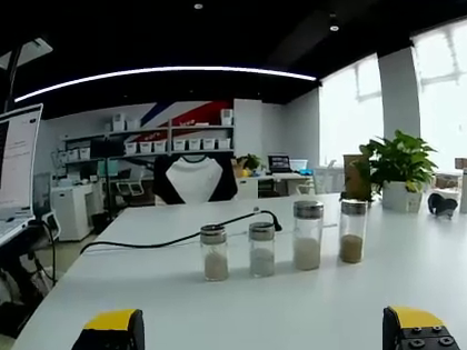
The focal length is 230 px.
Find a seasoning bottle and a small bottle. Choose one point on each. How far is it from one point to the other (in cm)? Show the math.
Seasoning bottle: pixel (261, 232), depth ≈ 38.2 cm
Small bottle: pixel (353, 221), depth ≈ 42.4 cm
Difference in the image plane ≈ 17.3 cm
Depth difference = 42.4 - 38.2 = 4.2 cm
Distance = √(difference in the image plane² + depth difference²) = √(17.3² + 4.2²) = 17.8 cm
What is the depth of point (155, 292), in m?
0.325
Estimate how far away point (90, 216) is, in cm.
287.5
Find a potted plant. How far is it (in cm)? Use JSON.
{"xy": [403, 167], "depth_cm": 87.5}
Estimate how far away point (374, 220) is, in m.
0.776
